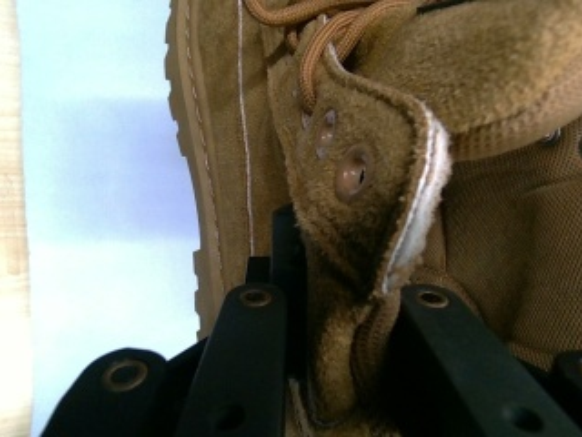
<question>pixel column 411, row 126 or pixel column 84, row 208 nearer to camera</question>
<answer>pixel column 411, row 126</answer>
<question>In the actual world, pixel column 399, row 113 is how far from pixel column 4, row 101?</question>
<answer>394 mm</answer>
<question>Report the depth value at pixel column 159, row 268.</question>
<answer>374 mm</answer>
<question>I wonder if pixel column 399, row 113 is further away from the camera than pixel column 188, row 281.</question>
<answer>no</answer>
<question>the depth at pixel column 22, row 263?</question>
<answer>347 mm</answer>
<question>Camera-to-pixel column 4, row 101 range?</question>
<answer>339 mm</answer>
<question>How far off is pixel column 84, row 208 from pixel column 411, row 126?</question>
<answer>355 mm</answer>
